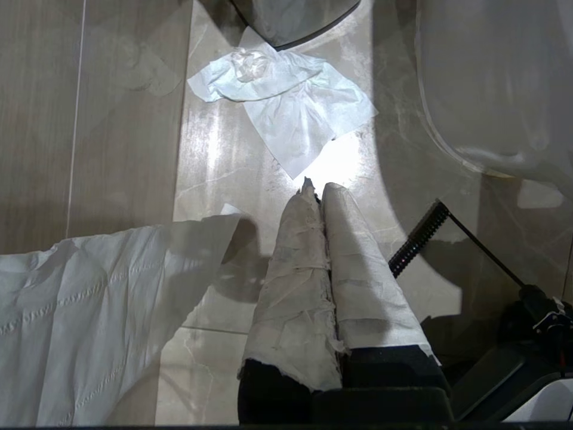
- Which is farther away in this picture, the point at (83, 61) or the large white sheet at (19, 322)?
A: the large white sheet at (19, 322)
B: the point at (83, 61)
- B
- distance camera the point at (165, 64)
A: 48.8cm
B: 24.5cm
C: 97.0cm
- A
- What's the range from the camera to the point at (200, 33)?
A: 119.6cm
B: 57.4cm
- B
- I'd like to know how much farther the point at (359, 93) is than the point at (136, 200) from where the camera is.
A: 13.8cm
B: 20.5cm
- A
- Guess how far the point at (316, 28) is from the lens.
A: 55.4cm
B: 35.7cm
- A
